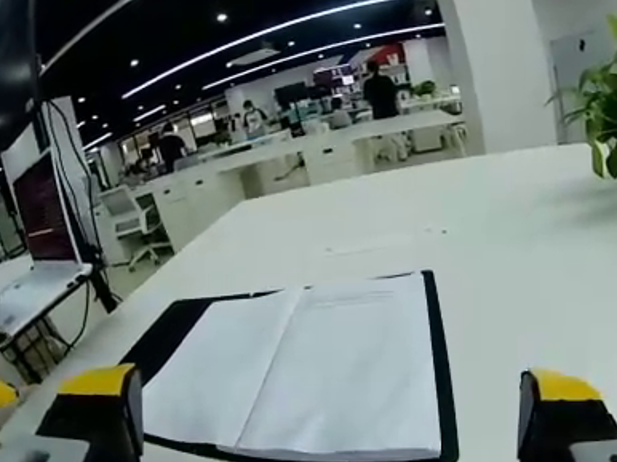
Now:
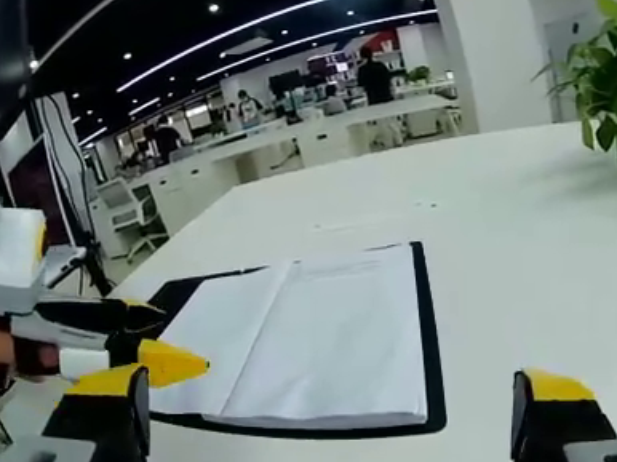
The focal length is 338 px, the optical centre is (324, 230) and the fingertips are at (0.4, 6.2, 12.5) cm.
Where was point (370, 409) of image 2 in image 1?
[385, 444]
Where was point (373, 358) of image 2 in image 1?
[387, 392]
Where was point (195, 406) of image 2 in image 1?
[209, 436]
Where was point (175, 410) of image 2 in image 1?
[188, 438]
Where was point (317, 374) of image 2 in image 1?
[332, 407]
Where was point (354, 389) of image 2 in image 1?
[369, 423]
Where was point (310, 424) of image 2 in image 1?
[326, 458]
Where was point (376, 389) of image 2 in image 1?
[391, 423]
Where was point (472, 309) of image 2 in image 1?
[483, 341]
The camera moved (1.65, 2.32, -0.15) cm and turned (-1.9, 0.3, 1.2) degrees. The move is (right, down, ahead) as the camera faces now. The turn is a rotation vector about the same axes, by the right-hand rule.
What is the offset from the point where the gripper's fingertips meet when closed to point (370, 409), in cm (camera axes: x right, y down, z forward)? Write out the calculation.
Same point in image 1: (385, 444)
Lens distortion: too large to triangulate
Estimated depth: about 24.3 cm
Right of the camera: about 3.7 cm
Down from the camera: about 14.4 cm
From the fingertips = (right, down, depth) - fingertips = (3.7, 14.4, 24.3) - (0.4, 6.2, 12.5) = (3.3, 8.2, 11.8) cm
Between the fingers? no
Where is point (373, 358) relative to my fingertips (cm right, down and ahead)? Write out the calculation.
Same point in image 1: (387, 392)
Lens distortion: too large to triangulate
Estimated depth: about 29.6 cm
Right of the camera: about 4.5 cm
Down from the camera: about 11.9 cm
From the fingertips = (right, down, depth) - fingertips = (4.5, 11.9, 29.6) - (0.4, 6.2, 12.5) = (4.1, 5.7, 17.1) cm
Between the fingers? no
